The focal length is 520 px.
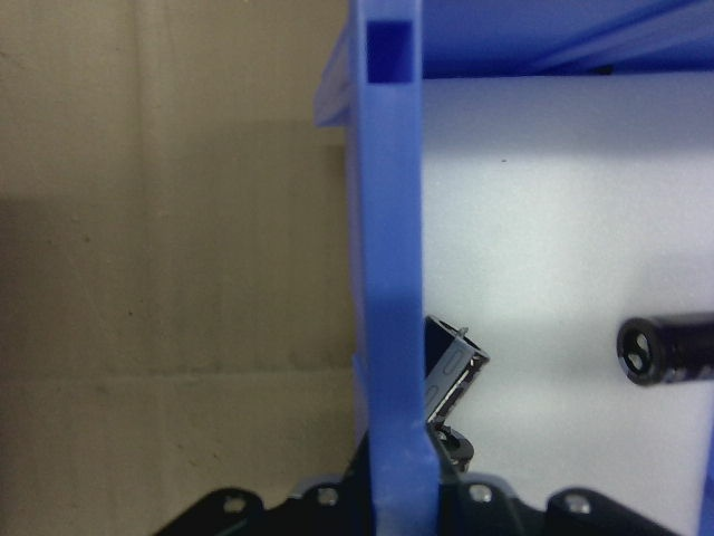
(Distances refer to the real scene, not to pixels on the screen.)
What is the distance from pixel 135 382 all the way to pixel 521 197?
236mm

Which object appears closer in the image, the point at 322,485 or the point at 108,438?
the point at 322,485

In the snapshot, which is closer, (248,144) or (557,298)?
(248,144)

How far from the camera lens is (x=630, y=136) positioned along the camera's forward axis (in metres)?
0.289

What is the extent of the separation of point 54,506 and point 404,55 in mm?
316

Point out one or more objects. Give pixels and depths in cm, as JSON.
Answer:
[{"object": "dark cylinder", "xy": [451, 369], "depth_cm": 25.9}]

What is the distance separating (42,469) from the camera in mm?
283

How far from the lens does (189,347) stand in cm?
28.2

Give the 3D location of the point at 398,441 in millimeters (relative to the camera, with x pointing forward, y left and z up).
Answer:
(115, -8, -39)

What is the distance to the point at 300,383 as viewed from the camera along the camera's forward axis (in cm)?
29.7

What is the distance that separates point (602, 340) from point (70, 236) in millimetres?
304

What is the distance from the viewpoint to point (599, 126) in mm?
286

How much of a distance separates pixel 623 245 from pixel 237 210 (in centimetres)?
22.1

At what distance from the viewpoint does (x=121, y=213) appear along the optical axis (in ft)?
0.860

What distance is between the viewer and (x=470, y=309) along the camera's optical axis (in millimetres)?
297

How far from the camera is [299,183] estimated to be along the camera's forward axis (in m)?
0.274

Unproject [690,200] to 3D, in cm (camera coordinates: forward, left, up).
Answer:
(30.1, -19.3, 3.9)
